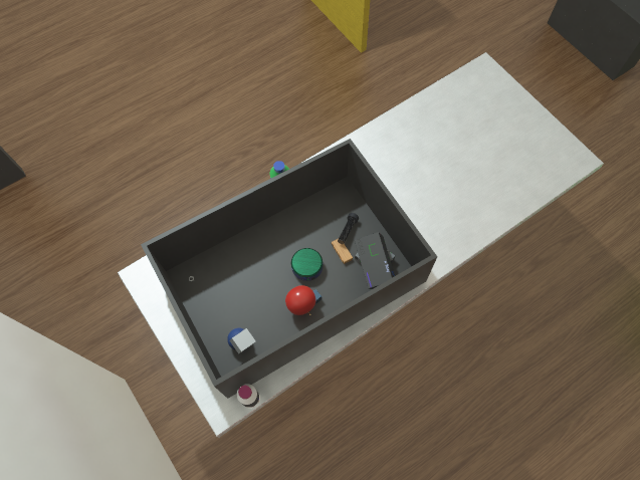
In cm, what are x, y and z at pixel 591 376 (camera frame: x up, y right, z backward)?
(-53.3, 106.2, -209.3)

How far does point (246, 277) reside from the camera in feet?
4.849

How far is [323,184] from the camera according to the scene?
1565 millimetres

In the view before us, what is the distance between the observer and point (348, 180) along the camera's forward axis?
1.601 meters

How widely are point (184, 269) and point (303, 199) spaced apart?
1.270 feet

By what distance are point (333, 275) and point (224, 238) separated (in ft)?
1.041

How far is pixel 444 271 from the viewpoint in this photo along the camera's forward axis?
1477 mm

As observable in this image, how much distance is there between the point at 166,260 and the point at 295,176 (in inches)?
15.99

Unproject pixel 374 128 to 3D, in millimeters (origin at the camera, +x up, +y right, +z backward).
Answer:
(342, 166, -1681)

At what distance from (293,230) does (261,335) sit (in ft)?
1.025

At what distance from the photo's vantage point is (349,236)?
1524 millimetres

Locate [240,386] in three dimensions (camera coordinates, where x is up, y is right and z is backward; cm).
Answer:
(-35.3, -19.2, -131.2)

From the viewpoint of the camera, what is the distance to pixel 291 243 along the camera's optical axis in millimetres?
1518

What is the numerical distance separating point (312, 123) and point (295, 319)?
1425mm

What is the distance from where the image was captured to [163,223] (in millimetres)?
2414

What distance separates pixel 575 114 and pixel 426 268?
1.729m

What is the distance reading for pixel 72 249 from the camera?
7.771 feet

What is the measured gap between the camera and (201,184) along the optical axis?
249.4 centimetres
